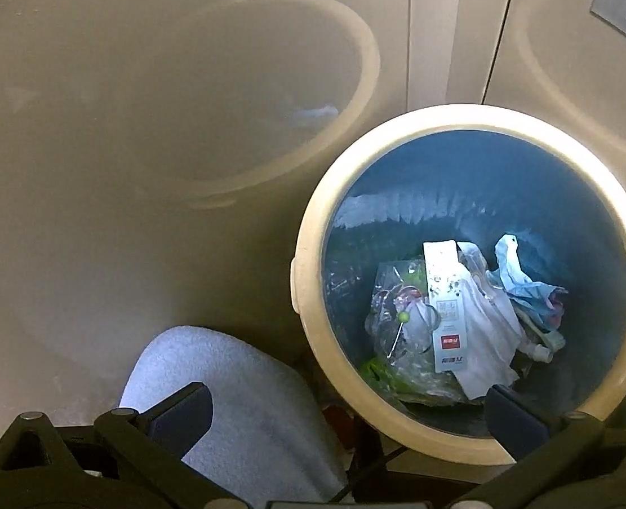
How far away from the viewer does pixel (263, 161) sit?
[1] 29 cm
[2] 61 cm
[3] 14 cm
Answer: 1
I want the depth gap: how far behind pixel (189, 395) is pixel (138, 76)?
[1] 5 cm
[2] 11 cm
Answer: 1
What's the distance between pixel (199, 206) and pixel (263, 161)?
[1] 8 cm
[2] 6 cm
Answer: 2
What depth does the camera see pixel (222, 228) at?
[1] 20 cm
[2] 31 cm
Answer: 2
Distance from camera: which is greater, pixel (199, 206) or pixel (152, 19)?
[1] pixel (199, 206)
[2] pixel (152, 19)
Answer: 1
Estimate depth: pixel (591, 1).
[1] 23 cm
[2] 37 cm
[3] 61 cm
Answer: 1
